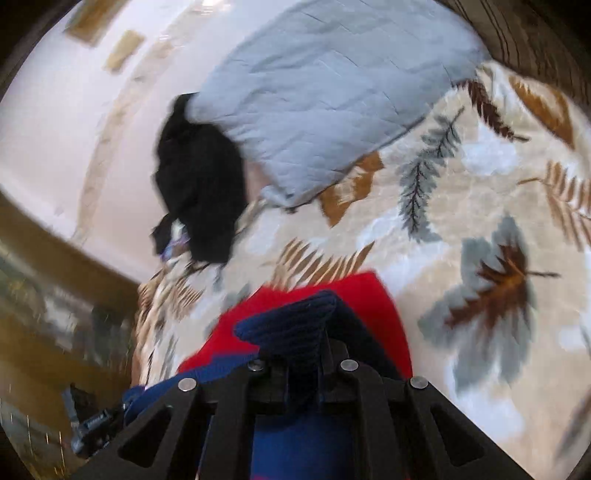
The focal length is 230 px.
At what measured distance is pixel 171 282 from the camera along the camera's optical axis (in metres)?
0.589

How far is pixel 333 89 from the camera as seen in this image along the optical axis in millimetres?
273

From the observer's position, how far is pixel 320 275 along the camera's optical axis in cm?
29.8

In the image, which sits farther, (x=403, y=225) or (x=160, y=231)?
(x=160, y=231)

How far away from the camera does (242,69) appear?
300 mm

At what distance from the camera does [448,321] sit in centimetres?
16.9

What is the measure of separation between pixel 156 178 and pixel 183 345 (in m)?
0.576

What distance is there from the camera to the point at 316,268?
0.307 metres

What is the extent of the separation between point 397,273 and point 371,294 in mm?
37

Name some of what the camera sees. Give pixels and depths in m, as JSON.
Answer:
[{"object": "grey quilted pillow", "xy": [325, 92], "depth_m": 0.279}, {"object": "black garment", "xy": [203, 184], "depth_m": 0.472}]

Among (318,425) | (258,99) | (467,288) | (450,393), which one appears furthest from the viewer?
(258,99)

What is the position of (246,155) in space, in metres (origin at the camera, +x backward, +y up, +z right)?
(-0.368, 0.188, -0.096)

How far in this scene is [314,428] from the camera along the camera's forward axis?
0.365 feet

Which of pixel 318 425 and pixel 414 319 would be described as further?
pixel 414 319

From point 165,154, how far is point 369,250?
0.682 metres

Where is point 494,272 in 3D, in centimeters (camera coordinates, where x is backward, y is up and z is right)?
(-15.5, -1.1, 18.2)

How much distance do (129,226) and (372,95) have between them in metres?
1.181

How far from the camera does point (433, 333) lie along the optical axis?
0.573 feet
